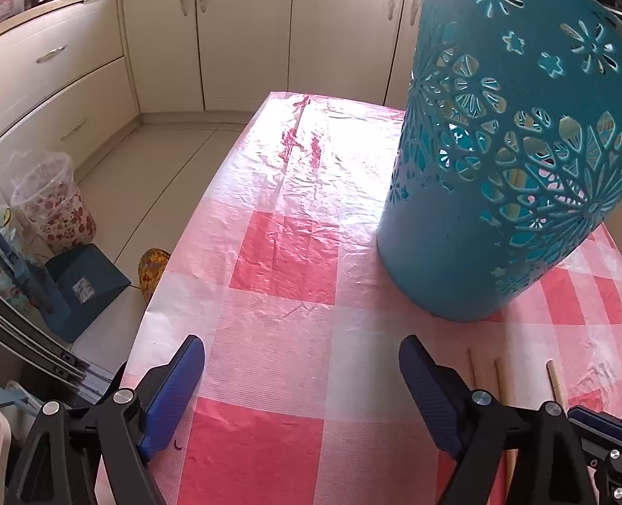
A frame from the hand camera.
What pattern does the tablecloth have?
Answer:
Red and white checks
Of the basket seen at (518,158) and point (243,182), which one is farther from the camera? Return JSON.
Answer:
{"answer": "point (243,182)"}
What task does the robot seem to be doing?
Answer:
Possibly handling thin sticks near a container
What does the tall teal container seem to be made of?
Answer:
It seems to be made of plastic.
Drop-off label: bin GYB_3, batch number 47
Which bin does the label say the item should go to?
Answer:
The label says the item should go to bin GYB_3.
